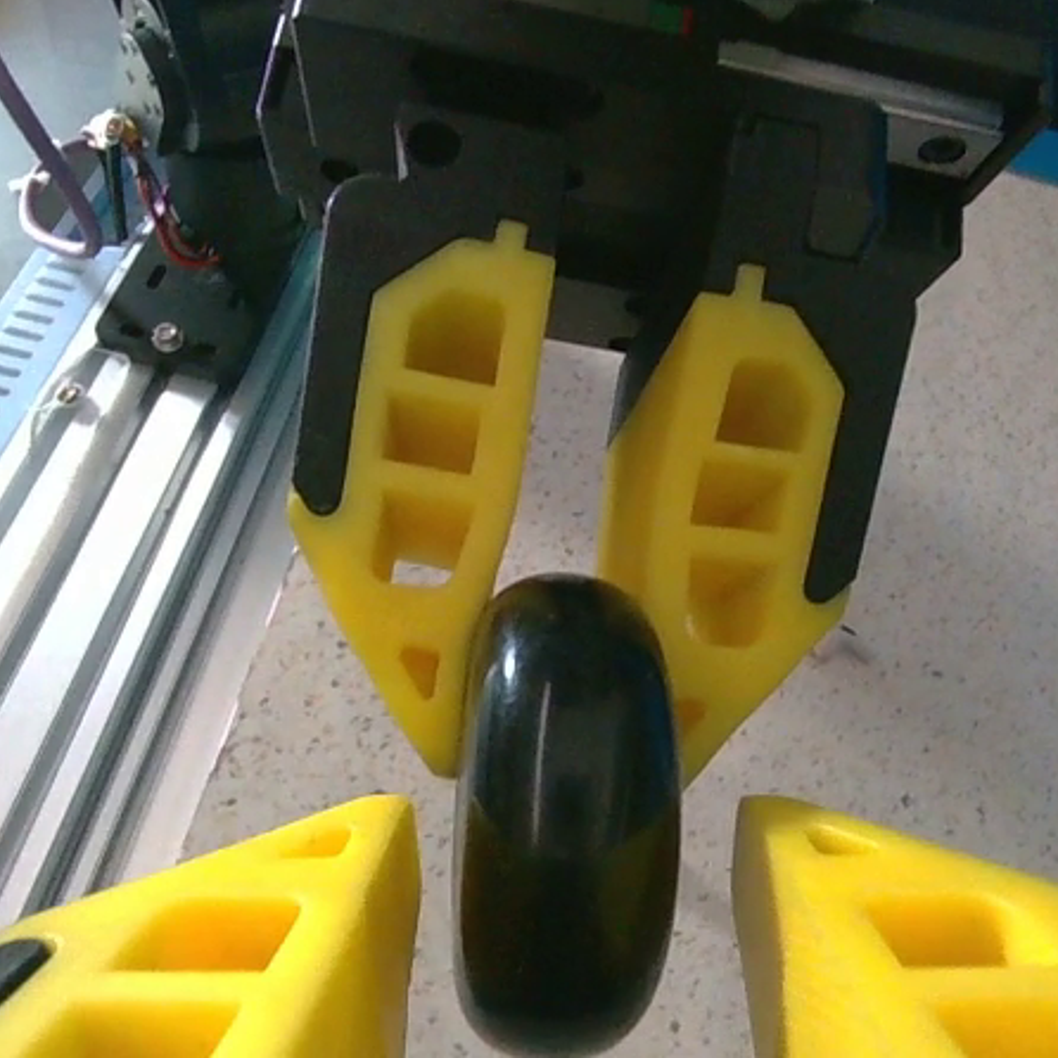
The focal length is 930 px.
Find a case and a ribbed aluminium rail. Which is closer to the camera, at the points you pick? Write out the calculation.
Case: pixel (568, 810), depth ≈ 7.9 cm
Ribbed aluminium rail: pixel (17, 608), depth ≈ 36.7 cm
Compare the depths: 7.9 < 36.7
Answer: case
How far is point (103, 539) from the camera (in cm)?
38.8
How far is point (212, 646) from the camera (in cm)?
37.8
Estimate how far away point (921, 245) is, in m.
0.128
